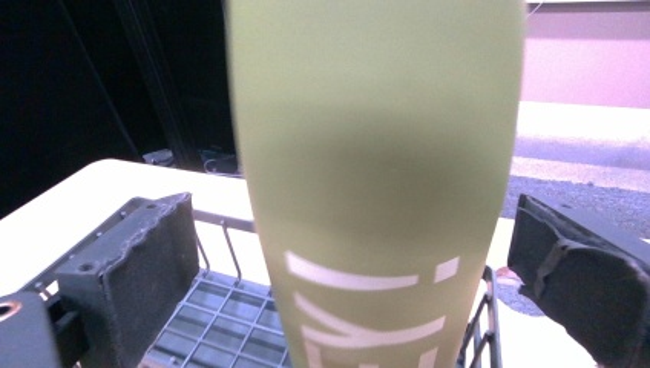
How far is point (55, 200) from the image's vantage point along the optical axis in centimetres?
41.6

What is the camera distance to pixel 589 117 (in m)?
1.335

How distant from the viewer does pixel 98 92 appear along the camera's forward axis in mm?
1124

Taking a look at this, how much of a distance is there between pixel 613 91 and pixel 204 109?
1546mm

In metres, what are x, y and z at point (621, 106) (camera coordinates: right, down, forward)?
(1.110, -0.288, 1.236)

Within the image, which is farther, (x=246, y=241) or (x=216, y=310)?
(x=246, y=241)

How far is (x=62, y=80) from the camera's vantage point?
101.1 cm

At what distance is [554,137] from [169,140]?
1.637 m

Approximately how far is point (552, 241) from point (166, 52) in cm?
138.6

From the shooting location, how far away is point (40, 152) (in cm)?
99.3

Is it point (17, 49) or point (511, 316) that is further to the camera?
point (17, 49)

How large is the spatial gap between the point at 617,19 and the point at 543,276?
4.752ft

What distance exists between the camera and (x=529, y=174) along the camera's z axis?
1.509 metres

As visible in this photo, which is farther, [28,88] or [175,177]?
[28,88]

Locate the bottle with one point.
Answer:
(376, 175)

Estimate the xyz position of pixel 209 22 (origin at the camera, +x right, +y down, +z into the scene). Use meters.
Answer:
(-0.383, -0.537, 1.102)

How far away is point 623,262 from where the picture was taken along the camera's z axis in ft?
0.201

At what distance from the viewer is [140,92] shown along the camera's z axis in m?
1.263
